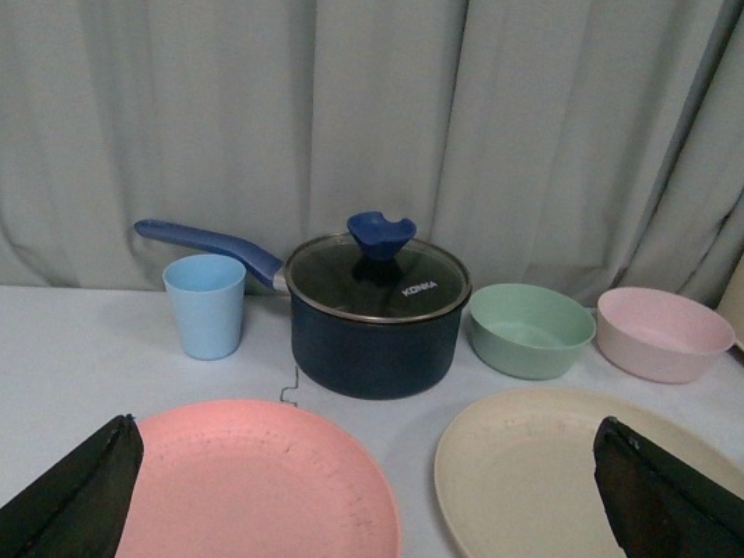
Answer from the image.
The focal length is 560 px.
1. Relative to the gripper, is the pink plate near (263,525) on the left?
yes
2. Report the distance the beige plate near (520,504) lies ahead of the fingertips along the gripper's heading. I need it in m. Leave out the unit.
0.193
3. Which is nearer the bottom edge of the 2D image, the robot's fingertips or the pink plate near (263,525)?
the pink plate near (263,525)
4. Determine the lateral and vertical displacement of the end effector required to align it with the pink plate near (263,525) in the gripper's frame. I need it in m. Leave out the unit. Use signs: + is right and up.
-0.037, -0.256
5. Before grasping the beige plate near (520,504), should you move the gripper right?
yes
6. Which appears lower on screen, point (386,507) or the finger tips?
point (386,507)
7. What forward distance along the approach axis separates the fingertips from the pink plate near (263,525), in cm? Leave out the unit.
17.9
